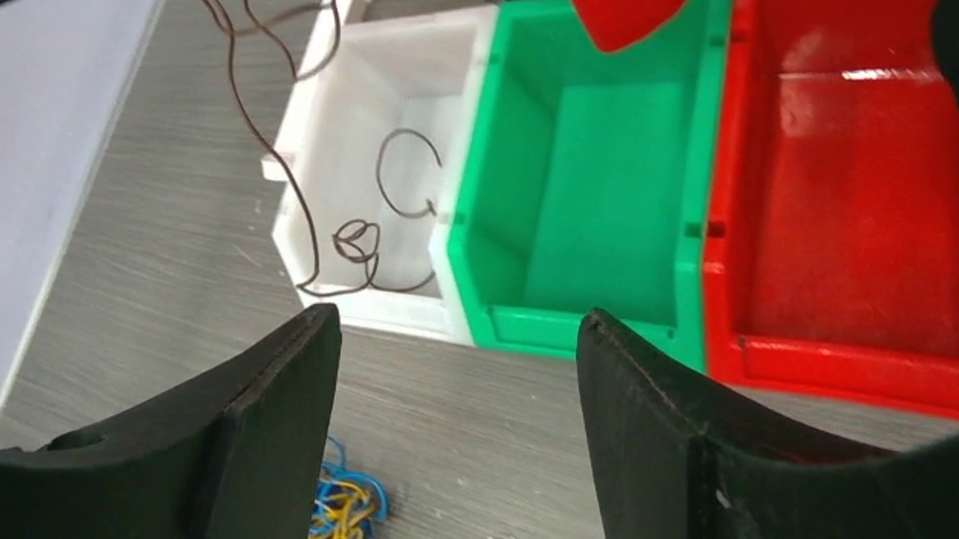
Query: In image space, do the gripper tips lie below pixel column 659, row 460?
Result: No.
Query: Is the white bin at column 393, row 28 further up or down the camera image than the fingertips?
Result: The white bin at column 393, row 28 is further up in the camera image.
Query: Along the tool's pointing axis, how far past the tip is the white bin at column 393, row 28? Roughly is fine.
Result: I'd say 27 cm.
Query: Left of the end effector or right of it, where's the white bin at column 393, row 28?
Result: From what I can see, left.
